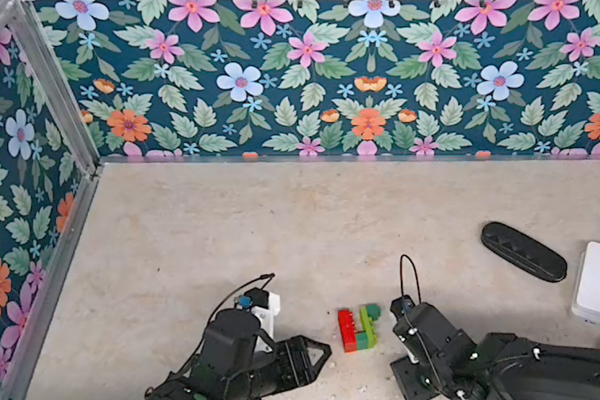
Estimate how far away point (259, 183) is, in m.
1.189
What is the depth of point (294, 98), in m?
1.151
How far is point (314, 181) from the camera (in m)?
1.194
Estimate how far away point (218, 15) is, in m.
1.008
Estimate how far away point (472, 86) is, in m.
1.125
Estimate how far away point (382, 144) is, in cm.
123.9
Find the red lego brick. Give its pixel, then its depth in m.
(347, 326), 0.955 m
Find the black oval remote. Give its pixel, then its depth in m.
(509, 245), 1.045 m
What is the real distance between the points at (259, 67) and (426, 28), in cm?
31.5
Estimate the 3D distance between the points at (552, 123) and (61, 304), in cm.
100.2
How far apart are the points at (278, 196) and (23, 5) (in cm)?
54.8
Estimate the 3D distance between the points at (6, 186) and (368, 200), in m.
0.649
